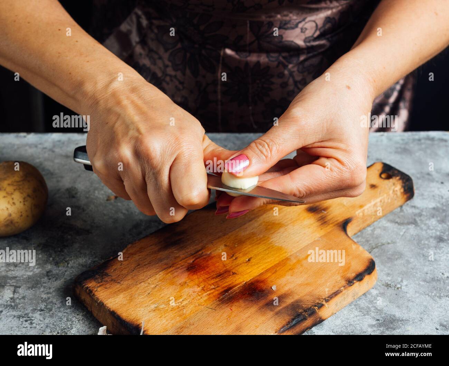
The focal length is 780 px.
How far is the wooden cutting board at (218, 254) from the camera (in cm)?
51.8
